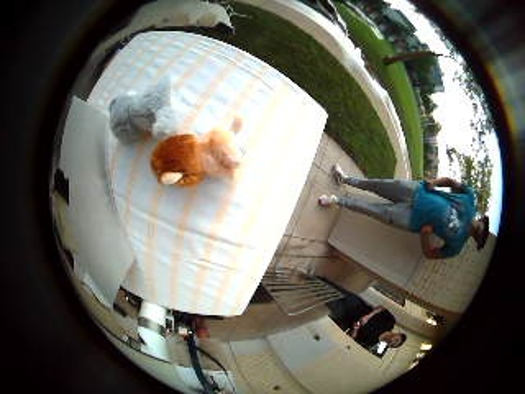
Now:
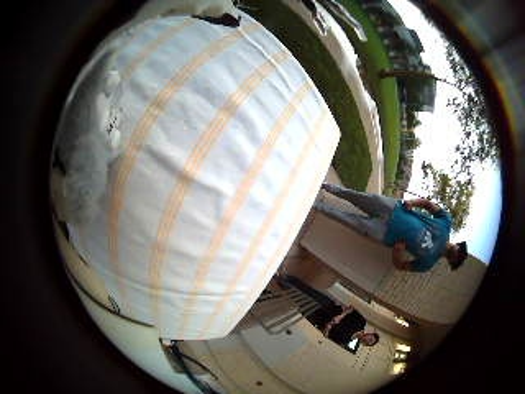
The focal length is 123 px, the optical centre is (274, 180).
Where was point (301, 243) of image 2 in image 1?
[328, 242]
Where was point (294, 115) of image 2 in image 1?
[278, 104]
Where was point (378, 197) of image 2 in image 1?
[399, 181]
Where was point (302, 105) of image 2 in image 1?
[283, 97]
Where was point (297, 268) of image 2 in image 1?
[327, 269]
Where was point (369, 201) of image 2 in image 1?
[391, 186]
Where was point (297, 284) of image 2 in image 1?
[324, 281]
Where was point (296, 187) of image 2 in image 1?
[288, 152]
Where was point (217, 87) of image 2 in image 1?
[227, 95]
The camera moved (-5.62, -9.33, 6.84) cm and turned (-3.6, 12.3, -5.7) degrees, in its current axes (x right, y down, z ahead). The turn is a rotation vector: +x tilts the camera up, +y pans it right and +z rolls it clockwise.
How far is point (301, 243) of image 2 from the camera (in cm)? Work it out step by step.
Match in image 1: (328, 242)
Lens distortion: too large to triangulate
Depth ~ 159.9 cm
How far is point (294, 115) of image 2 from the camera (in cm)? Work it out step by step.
Match in image 1: (278, 104)
Lens distortion: too large to triangulate
Depth ~ 17.0 cm
